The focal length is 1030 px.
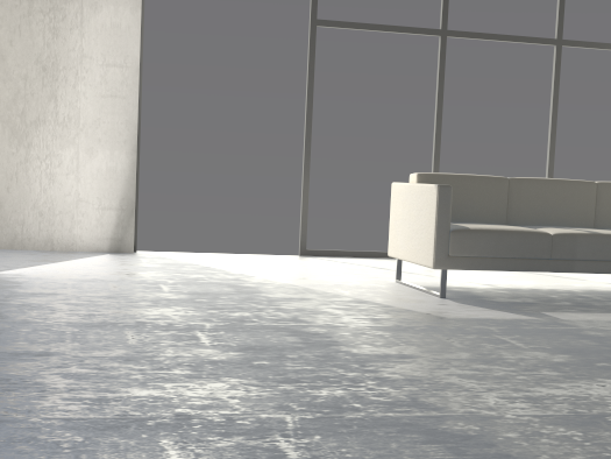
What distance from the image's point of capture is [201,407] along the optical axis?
262 centimetres

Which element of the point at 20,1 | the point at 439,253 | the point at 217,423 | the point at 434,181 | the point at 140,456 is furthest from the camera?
the point at 20,1

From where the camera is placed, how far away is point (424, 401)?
111 inches

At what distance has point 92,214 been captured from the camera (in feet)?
23.9

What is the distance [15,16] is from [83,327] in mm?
3910

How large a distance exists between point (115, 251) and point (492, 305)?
3171 millimetres

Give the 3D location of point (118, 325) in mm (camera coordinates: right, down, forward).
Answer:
(-715, 367, 3931)

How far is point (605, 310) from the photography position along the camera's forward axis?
5.18 m

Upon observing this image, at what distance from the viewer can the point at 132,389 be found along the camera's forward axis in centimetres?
279

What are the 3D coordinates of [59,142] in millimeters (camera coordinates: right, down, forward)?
(-1709, -601, 7214)

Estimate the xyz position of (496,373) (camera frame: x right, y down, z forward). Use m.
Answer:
(0.61, 0.46, 3.29)

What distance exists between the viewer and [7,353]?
324 cm

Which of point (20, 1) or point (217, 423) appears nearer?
point (217, 423)

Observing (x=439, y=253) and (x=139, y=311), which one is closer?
(x=139, y=311)

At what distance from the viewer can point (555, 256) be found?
18.0 feet

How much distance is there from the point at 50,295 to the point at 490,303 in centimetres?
218

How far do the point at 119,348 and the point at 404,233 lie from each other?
107 inches

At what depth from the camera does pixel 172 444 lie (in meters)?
2.25

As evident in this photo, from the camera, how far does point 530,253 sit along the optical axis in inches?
215

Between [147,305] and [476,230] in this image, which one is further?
[476,230]

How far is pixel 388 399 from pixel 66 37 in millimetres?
5070

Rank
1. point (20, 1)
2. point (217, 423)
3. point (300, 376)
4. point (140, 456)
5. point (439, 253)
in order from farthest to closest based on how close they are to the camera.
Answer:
point (20, 1), point (439, 253), point (300, 376), point (217, 423), point (140, 456)

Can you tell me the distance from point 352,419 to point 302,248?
17.3ft
